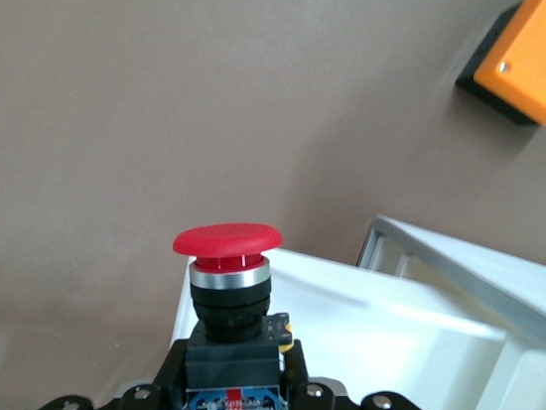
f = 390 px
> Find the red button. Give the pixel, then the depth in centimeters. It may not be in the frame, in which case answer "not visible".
[227, 241], 12.9 cm
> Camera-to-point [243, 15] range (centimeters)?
34.2 cm
